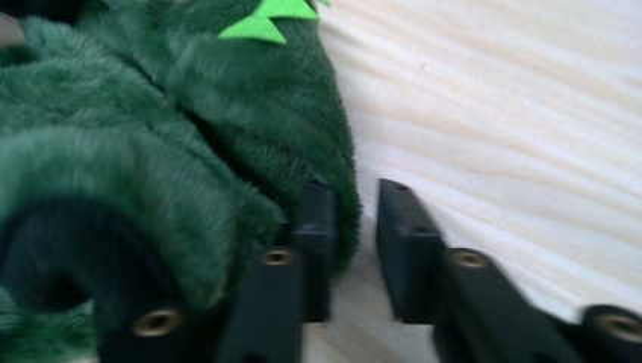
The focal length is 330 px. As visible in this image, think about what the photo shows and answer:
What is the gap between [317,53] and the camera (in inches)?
3.81

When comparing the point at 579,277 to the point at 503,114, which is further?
the point at 503,114

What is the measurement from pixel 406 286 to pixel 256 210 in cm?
4.3

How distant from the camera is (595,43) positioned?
0.15m

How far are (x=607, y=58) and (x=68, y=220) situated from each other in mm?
213

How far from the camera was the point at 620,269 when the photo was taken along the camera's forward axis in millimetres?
113

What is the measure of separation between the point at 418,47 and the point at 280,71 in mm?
91

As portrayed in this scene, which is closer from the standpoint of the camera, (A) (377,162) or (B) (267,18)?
(B) (267,18)

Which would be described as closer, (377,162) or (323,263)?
(323,263)

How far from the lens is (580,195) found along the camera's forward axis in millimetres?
124

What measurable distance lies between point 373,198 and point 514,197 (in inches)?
2.11

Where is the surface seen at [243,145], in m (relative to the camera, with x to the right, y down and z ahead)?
(-0.022, -0.010, 0.092)

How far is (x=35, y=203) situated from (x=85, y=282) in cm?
2.2

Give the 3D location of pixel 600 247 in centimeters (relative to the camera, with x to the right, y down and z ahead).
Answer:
(10.0, 2.4, 11.6)

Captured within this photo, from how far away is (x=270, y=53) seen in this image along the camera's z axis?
93 millimetres

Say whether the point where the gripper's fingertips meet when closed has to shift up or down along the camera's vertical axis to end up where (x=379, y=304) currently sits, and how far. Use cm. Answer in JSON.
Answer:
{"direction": "down", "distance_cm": 3.5}

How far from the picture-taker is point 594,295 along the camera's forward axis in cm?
11.0

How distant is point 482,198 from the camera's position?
124 mm

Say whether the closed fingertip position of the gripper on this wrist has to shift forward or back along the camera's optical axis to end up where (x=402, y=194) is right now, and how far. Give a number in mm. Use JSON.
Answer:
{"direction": "back", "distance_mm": 23}

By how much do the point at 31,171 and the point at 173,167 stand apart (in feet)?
0.10

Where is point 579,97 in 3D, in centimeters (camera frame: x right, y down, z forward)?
(11.2, -3.6, 14.2)

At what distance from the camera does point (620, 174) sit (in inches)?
5.01

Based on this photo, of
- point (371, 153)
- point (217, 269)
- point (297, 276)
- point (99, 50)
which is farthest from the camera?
point (371, 153)

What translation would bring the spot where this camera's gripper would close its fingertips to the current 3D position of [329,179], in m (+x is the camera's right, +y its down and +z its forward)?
(-0.006, -0.007, -0.025)

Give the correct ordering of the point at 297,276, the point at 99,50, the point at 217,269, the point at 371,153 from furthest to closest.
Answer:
the point at 371,153
the point at 99,50
the point at 217,269
the point at 297,276

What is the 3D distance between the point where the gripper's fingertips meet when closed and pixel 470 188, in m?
0.05

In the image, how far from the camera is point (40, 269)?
7.2cm
